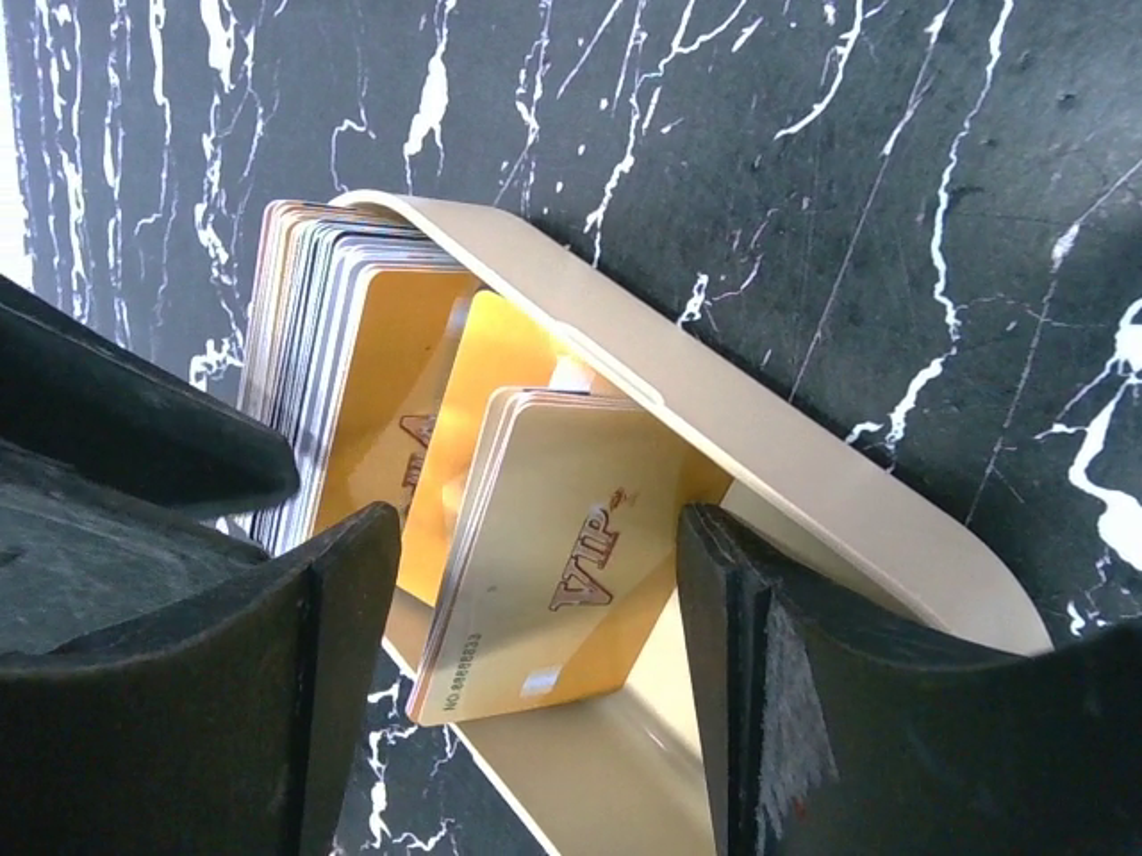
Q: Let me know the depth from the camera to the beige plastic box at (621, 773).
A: about 16.3 cm
